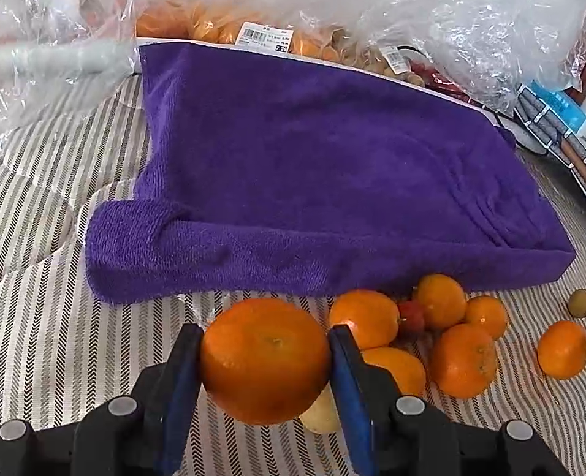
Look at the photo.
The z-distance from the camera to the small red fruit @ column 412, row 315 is 19.4 centimeters.
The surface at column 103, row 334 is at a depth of 16.0 centimeters.
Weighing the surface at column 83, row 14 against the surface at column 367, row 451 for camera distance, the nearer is the surface at column 367, row 451.
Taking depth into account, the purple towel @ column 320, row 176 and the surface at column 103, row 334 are 18.0 centimeters apart.
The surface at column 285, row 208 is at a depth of 23.8 centimeters.
